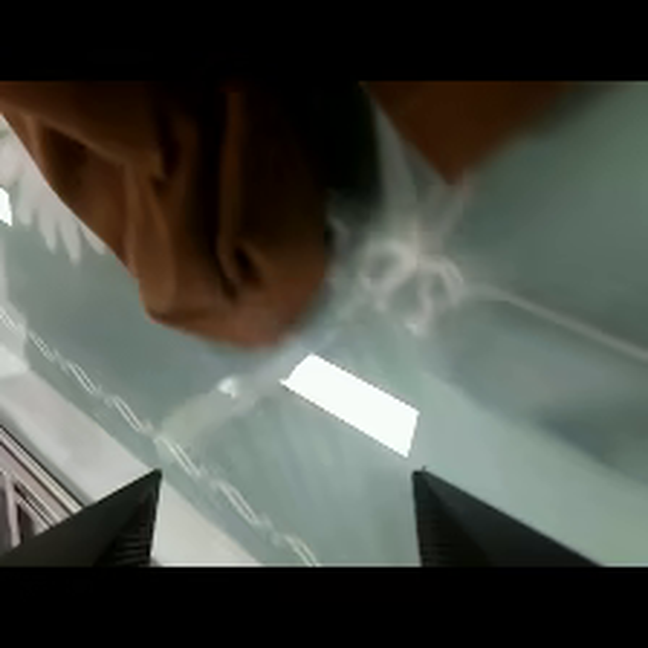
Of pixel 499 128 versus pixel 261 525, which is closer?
pixel 499 128

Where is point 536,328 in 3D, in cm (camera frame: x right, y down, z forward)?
(6.1, -0.8, 15.8)

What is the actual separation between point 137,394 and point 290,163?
0.545ft

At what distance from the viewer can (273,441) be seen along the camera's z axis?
24.4 cm

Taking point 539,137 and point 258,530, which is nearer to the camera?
point 539,137

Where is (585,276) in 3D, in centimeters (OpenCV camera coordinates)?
(6.7, -1.8, 14.6)

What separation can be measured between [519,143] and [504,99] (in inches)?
0.46

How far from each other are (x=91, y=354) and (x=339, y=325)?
0.168 meters

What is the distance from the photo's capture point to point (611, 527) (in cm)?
16.0

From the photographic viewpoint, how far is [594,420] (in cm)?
15.5

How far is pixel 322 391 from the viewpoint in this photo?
217 mm

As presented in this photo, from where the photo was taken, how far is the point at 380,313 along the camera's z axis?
7.48 inches

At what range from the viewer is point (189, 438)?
11.23 inches

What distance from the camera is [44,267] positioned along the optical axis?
1.092 feet

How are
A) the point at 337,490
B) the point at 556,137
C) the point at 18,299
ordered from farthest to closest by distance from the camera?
the point at 18,299 > the point at 337,490 > the point at 556,137

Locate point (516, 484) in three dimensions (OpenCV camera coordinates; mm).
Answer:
(62, 33, 175)

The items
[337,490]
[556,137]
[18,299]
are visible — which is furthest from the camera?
[18,299]

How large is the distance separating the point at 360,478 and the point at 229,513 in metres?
0.083

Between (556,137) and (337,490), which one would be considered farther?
(337,490)

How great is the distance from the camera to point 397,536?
21.2 cm

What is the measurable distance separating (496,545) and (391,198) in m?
0.090

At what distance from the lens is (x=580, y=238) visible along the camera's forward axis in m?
0.145
